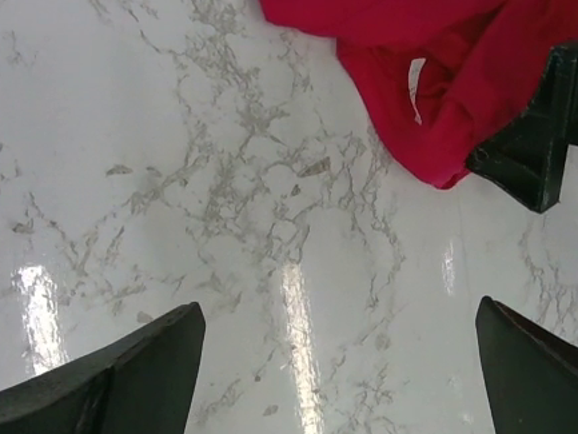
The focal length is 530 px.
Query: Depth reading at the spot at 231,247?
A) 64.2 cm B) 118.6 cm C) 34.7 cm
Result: C
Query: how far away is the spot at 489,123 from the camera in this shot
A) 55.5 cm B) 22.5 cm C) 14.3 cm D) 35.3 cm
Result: D
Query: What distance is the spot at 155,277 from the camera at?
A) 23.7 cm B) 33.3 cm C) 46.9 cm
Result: B
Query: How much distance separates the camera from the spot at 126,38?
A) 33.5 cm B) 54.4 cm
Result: A
